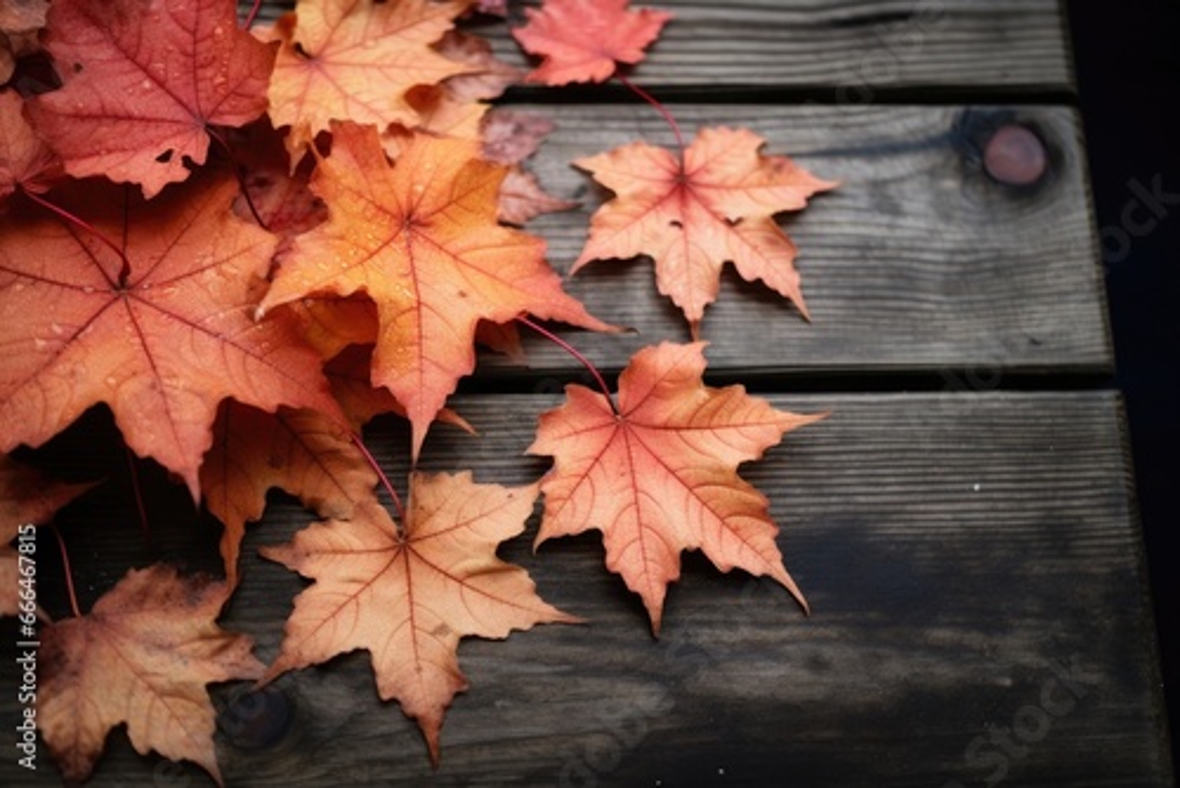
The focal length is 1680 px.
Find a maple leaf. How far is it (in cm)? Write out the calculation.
Position in the image: (421, 260)
Edge pixels: (333, 126), (473, 366)
Size in pixels = √((473 - 333)² + (366 - 126)²) = 278 px
Real size ≈ 9.1 cm
Depth = focal length · real size / size in pixels = 1680 · 9.1 / 278 = 55.0 cm
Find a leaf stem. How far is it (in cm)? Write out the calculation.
Position in the image: (90, 230)
Edge pixels: (24, 192), (130, 270)
Size in pixels = √((130 - 24)² + (270 - 192)²) = 132 px
Real size ≈ 4.2 cm
Depth = focal length · real size / size in pixels = 1680 · 4.2 / 132 = 53.5 cm
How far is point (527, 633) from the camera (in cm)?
56.8
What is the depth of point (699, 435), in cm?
57.4
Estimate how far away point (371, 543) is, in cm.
55.6
